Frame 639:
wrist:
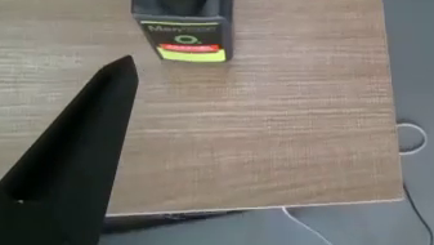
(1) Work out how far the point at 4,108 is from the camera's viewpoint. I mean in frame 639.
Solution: 35.2 centimetres
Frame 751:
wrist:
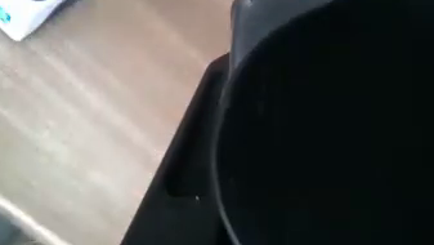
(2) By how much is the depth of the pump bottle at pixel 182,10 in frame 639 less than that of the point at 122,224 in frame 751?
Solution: 18.1 centimetres
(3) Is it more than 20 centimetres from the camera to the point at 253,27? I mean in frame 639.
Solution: yes
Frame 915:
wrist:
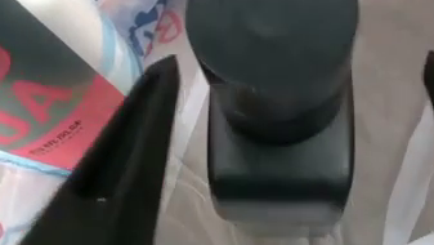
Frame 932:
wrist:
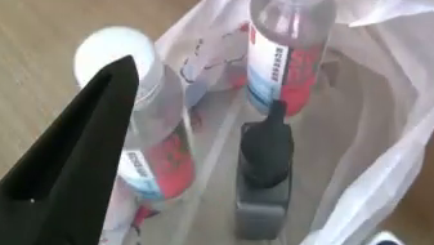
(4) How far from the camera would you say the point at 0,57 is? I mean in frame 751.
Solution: 41.2 centimetres
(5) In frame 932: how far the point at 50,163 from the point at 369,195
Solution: 24.2 centimetres
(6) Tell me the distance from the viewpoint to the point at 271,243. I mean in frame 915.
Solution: 20.1 centimetres
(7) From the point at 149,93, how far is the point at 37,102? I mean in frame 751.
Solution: 11.4 centimetres
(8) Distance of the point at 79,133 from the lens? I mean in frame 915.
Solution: 12.4 centimetres
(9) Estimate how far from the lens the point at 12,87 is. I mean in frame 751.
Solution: 41.2 centimetres
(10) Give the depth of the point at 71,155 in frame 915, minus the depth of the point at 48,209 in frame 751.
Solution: -27.3 centimetres
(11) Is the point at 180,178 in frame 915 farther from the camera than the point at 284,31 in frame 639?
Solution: no
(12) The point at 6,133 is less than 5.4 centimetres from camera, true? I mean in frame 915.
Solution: no
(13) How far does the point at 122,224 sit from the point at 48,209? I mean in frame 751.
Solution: 7.1 centimetres
